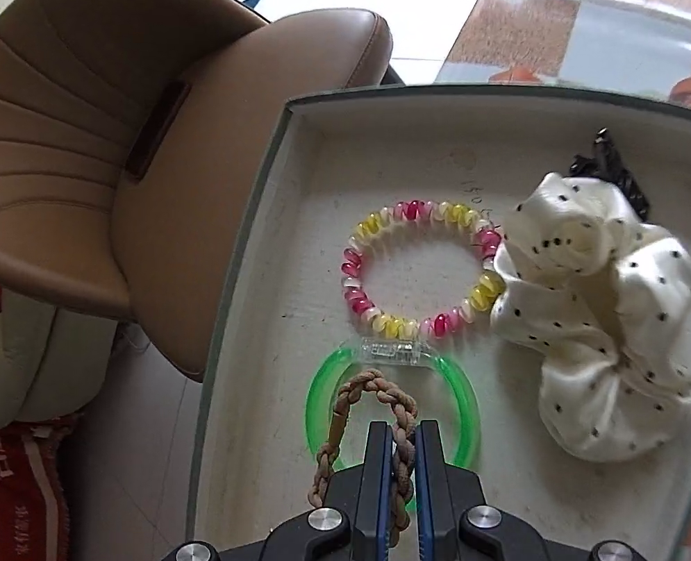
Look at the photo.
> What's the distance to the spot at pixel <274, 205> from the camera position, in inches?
8.3
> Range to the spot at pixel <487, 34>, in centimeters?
19.9
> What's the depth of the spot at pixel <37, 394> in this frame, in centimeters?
100.7
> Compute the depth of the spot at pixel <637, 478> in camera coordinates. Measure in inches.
4.7
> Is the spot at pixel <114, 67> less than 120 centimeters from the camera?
yes
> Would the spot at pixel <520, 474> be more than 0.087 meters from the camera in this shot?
yes
